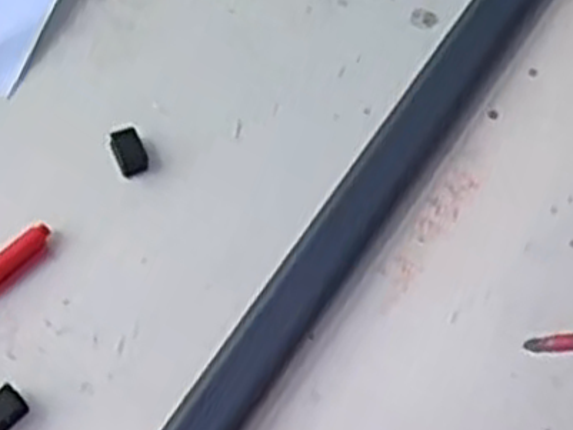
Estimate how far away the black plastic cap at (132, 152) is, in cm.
53.8
